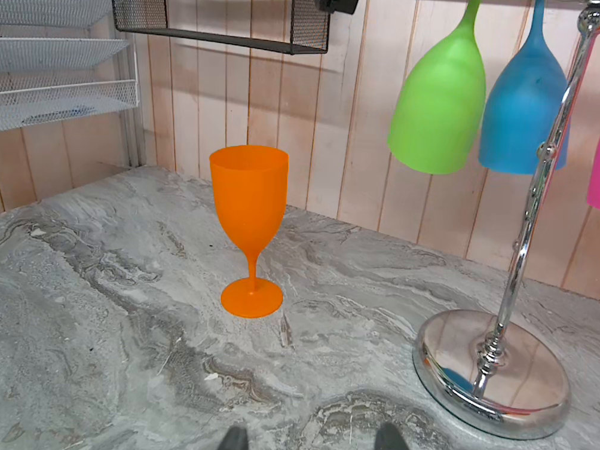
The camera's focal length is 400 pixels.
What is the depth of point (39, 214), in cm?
63.3
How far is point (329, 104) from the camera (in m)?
0.675
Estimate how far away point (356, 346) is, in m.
0.429
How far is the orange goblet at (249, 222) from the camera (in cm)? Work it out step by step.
True size ≈ 18.6 cm
Edge pixels: (249, 145), (249, 318)
Size in pixels = 318 − 145 = 173 px
Depth = focal length × true size ÷ size in pixels = 400 × 18.6 ÷ 173 = 43.0 cm
